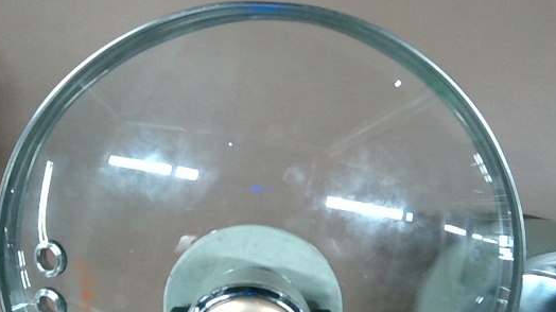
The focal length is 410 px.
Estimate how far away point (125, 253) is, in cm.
21.1
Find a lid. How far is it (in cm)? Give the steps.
Location: (121, 184)
Opposite edges: (4, 183), (518, 201)
Span in the image = sqrt((518 - 4)^2 + (201 - 183)^2) = 514 px
Actual span ≈ 24.0 cm
Distance = focal length * actual span / span in the image = 410 * 24.0 / 514 = 19.1 cm
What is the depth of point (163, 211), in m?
0.212
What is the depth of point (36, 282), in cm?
19.9
